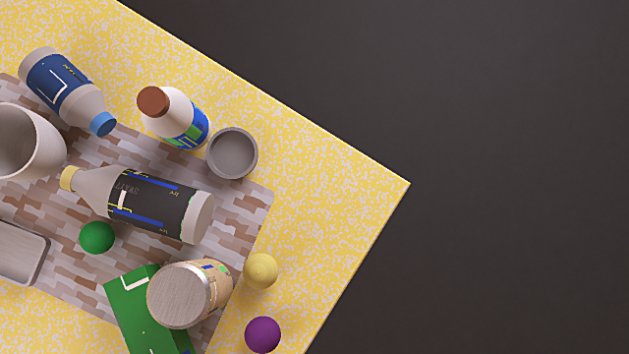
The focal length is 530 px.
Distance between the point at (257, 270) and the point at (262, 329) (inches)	2.6
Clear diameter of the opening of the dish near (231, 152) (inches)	2.2
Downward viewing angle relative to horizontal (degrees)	83
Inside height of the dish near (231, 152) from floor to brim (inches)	0.5
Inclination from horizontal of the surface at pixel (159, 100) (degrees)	1
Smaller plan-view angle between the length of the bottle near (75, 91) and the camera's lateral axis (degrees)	42
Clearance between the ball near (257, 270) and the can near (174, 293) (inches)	0.7
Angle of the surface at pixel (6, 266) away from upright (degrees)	90
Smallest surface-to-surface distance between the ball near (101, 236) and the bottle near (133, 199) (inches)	0.3
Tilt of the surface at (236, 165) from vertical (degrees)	90
